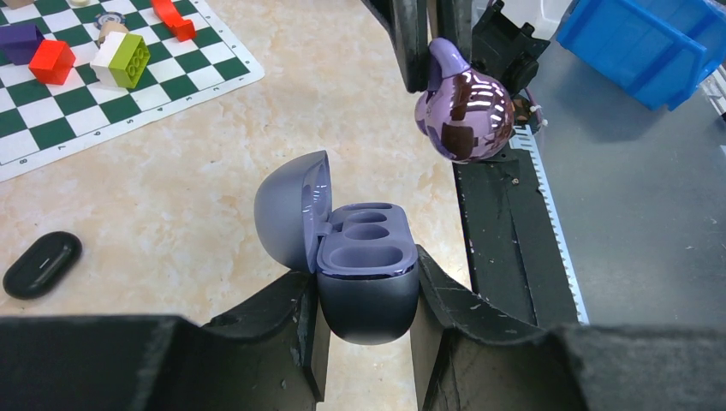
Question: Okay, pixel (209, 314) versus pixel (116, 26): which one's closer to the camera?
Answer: pixel (209, 314)

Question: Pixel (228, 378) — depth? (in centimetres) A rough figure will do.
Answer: 4

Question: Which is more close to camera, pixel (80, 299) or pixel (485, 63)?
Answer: pixel (80, 299)

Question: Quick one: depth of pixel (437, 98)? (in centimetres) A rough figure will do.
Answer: 8

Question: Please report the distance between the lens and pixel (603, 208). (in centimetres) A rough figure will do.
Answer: 50

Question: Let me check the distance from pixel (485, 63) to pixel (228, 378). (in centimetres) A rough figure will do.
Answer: 47

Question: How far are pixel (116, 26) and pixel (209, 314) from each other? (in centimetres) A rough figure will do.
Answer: 42

